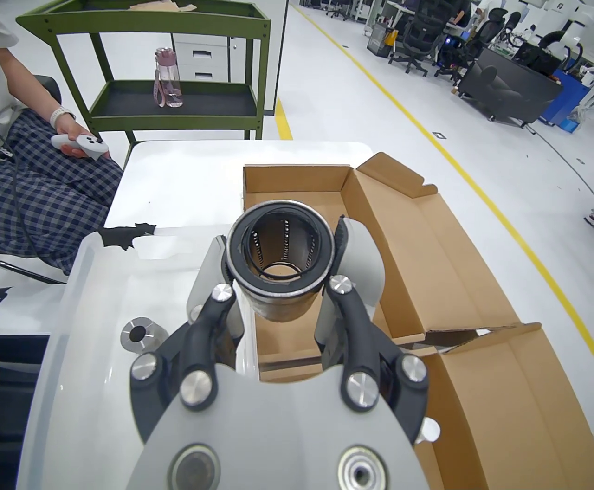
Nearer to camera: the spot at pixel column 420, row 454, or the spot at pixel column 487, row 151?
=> The spot at pixel column 420, row 454
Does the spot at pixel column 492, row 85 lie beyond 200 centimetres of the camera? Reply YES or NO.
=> YES
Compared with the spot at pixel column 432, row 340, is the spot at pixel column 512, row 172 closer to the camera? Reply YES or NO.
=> NO
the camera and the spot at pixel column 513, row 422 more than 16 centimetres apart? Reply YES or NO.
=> YES
